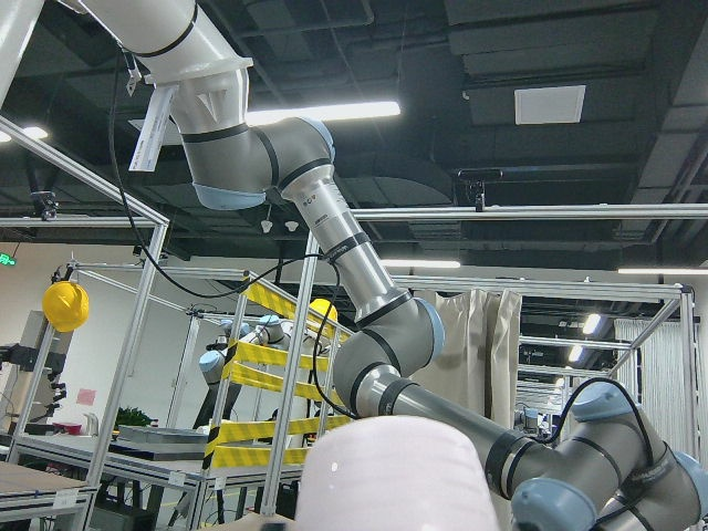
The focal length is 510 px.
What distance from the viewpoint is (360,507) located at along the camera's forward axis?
0.10 m

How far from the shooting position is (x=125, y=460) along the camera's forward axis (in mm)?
2328

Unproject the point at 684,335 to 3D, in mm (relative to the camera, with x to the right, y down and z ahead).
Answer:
(1137, 249, 1765)

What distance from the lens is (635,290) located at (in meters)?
1.91

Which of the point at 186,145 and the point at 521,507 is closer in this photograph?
the point at 521,507

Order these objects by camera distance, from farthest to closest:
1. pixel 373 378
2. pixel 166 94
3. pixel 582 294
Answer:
pixel 582 294 → pixel 166 94 → pixel 373 378

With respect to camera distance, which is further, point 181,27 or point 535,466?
point 181,27

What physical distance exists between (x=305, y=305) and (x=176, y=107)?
905 mm

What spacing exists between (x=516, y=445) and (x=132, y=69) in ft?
2.55

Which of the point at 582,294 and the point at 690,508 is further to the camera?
the point at 582,294

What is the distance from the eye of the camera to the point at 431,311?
2.601 feet

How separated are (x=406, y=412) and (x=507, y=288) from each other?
1459 mm

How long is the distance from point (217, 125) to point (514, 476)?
65.4 cm

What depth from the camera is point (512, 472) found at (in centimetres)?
54.1

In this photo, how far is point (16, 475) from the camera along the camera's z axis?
1564 mm

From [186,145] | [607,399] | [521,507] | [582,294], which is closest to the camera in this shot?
[521,507]

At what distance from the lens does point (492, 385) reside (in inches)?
72.63

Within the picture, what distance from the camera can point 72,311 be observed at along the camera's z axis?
8.719 feet

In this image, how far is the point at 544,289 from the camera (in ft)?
6.50

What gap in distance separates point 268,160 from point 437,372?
1.36 metres

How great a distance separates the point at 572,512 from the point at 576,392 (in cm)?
17.8

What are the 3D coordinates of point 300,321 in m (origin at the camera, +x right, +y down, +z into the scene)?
(-0.173, 0.181, 1.604)

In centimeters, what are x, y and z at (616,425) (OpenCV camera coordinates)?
(28.7, 17.7, 56.1)
